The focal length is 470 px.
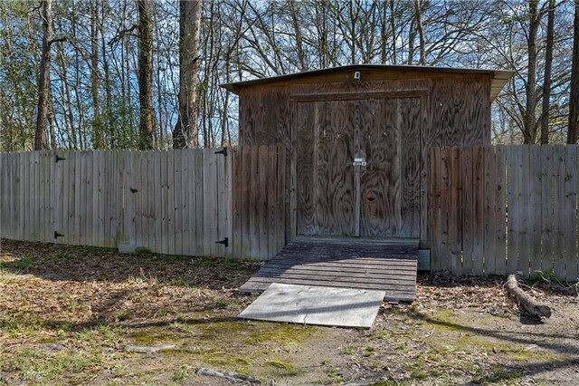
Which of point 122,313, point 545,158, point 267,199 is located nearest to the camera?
point 122,313

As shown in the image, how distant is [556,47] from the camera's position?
1520cm

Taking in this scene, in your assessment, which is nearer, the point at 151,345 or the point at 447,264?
the point at 151,345

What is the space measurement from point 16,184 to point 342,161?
682 cm

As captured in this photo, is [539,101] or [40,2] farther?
[539,101]

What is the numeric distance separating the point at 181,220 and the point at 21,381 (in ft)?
16.5

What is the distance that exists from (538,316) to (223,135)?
1422cm

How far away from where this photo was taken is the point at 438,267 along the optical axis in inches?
262

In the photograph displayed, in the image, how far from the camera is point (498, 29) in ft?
51.1

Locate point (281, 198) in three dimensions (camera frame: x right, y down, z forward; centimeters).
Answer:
(-12, 9, 743)

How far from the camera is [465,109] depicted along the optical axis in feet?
22.1

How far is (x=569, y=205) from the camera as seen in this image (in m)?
6.09

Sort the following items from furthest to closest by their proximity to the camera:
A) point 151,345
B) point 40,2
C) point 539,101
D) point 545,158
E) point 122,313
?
1. point 539,101
2. point 40,2
3. point 545,158
4. point 122,313
5. point 151,345

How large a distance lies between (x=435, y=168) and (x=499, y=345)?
3.33 metres

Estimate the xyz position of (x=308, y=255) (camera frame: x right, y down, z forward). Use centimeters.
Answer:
(27, 86, 648)

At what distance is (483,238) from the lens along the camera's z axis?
6.44 metres

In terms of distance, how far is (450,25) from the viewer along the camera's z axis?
16.2 m

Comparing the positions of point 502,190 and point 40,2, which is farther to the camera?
point 40,2

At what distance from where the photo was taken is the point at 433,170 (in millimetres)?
6727

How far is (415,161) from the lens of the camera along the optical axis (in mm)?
6930

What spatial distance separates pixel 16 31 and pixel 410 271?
43.0 ft

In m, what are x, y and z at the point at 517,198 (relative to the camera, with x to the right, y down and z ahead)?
(3.09, 0.08, 6.30)

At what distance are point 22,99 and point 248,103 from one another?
8495 mm
